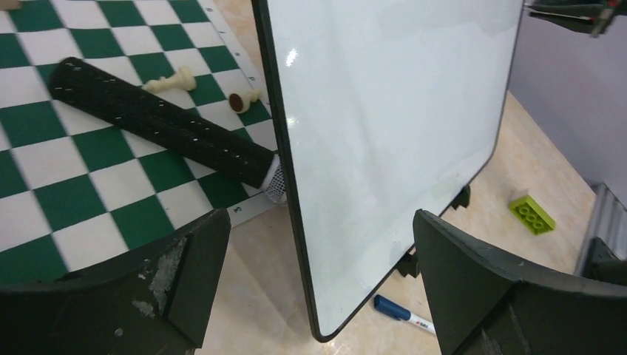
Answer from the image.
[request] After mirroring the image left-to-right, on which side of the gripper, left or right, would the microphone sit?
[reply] Right.
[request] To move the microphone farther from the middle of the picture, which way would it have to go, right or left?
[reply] Left.
